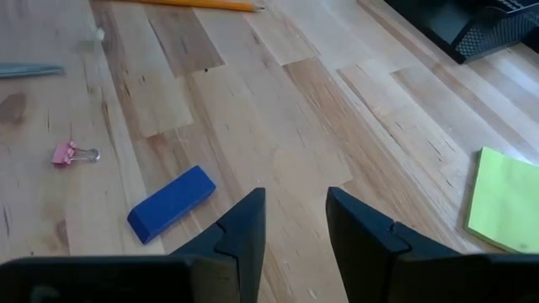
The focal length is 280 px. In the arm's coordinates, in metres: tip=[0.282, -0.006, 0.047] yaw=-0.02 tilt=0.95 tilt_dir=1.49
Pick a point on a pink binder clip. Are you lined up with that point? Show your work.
Pink binder clip: pixel (64, 156)
Going straight down, the gripper lands at: (285, 241)
Offset right in the picture ≈ -0.138 m
Offset up in the picture ≈ 0.046 m
Picture right, in the arm's axes = (cos(yaw), sin(yaw)) = (cos(-0.02), sin(-0.02)) = (1.000, -0.020)
Picture up, in the arm's axes = (-sin(yaw), cos(yaw)) = (0.020, 1.000)
Move = offset right * picture right + offset up * picture up = -0.138 * (1.000, -0.020) + 0.046 * (0.020, 1.000) = (-0.137, 0.049) m
Target = tip + move = (0.282, -0.006) + (-0.137, 0.049) = (0.145, 0.043) m
Distance to move = sqrt((-0.137)^2 + 0.049^2) = 0.145 m
Lined up (within 0.02 m)? 0.145 >= 0.02, so no
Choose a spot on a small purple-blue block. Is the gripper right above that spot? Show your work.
Small purple-blue block: pixel (154, 215)
Going straight down, the gripper lands at: (285, 241)
Offset right in the picture ≈ -0.074 m
Offset up in the picture ≈ 0.011 m
Picture right, in the arm's axes = (cos(yaw), sin(yaw)) = (cos(-0.02), sin(-0.02)) = (1.000, -0.020)
Picture up, in the arm's axes = (-sin(yaw), cos(yaw)) = (0.020, 1.000)
Move = offset right * picture right + offset up * picture up = -0.074 * (1.000, -0.020) + 0.011 * (0.020, 1.000) = (-0.074, 0.012) m
Target = tip + move = (0.282, -0.006) + (-0.074, 0.012) = (0.208, 0.006) m
Distance to move = sqrt((-0.074)^2 + 0.012^2) = 0.075 m
Lined up (within 0.02 m)? 0.075 >= 0.02, so no
